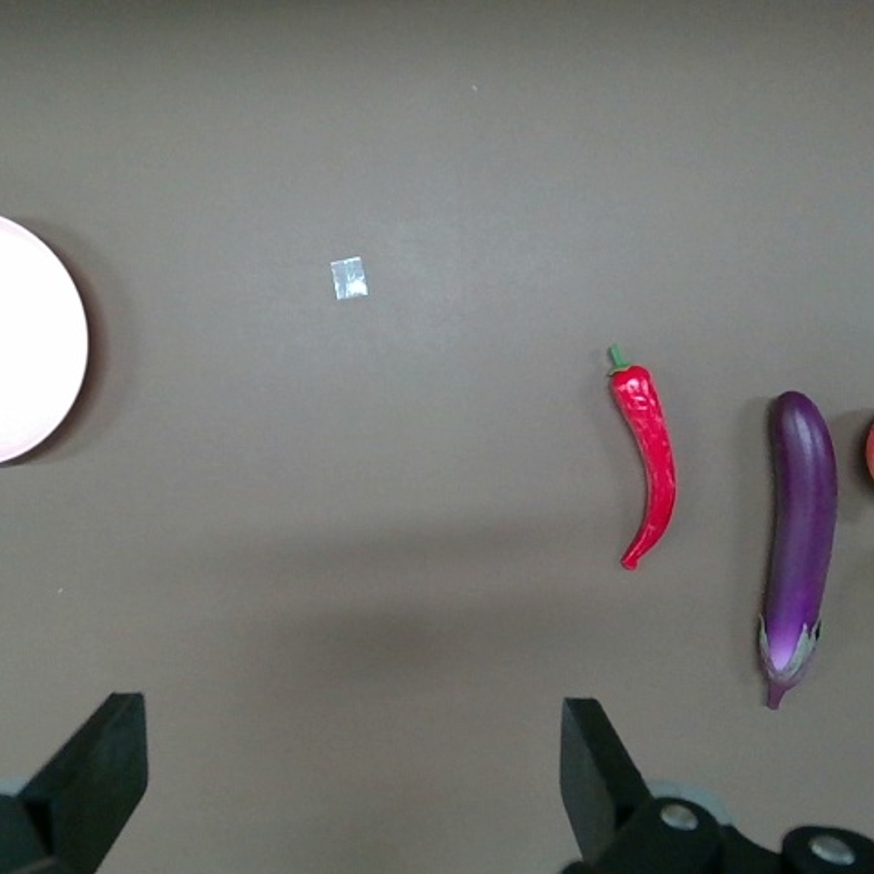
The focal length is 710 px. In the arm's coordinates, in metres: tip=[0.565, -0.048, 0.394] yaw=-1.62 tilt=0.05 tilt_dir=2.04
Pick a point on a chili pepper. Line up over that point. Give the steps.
Chili pepper: at (632, 383)
Where the gripper would land: (409, 466)
Error right in the picture ≈ 0.170 m
Error up in the picture ≈ 0.062 m
Picture right, in the arm's axes = (cos(yaw), sin(yaw)) = (cos(-1.62), sin(-1.62)) = (-0.049, -0.999)
Picture up, in the arm's axes = (-sin(yaw), cos(yaw)) = (0.999, -0.049)
Move = error right * picture right + error up * picture up = 0.170 * (-0.049, -0.999) + 0.062 * (0.999, -0.049) = (0.054, -0.173) m
Goal = tip + move = (0.565, -0.048) + (0.054, -0.173) = (0.619, -0.221) m
Distance to move = sqrt(0.054^2 + (-0.173)^2) = 0.181 m
Lined up already (within 0.02 m)? 0.181 >= 0.02, so no
